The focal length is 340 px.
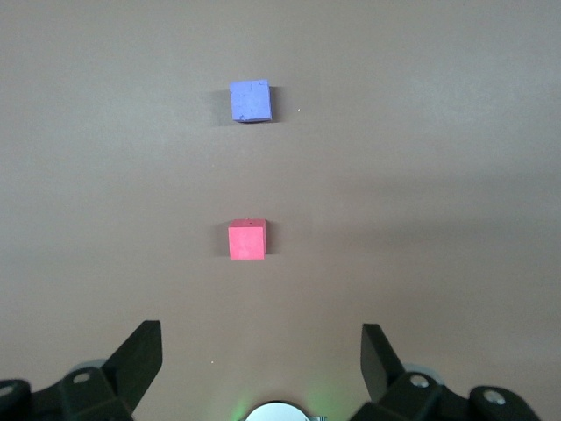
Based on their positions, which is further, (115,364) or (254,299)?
(254,299)

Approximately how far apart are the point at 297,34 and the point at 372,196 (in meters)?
0.311

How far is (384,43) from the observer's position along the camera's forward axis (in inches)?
22.58

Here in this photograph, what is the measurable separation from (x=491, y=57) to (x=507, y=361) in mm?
596

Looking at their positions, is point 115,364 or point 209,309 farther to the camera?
point 209,309

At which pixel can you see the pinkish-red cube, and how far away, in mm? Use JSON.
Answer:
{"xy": [246, 239], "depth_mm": 588}

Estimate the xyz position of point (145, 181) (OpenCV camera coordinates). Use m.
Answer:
(-0.256, -0.060, 0.628)

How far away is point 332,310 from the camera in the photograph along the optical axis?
67.7 cm

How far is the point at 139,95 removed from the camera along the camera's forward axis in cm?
59.5

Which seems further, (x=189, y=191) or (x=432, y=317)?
(x=432, y=317)

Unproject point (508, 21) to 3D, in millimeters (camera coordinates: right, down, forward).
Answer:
(378, -323, 564)

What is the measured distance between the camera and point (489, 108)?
594 millimetres

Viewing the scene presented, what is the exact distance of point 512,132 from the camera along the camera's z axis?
60.2 centimetres

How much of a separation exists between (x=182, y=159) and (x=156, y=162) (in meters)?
0.049

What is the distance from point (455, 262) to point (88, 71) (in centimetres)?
75.7

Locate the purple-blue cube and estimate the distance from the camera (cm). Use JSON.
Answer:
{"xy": [252, 100], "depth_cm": 53.8}

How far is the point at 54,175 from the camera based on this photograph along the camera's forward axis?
2.055 ft

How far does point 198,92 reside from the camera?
1.948 feet

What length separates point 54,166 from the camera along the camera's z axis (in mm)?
623
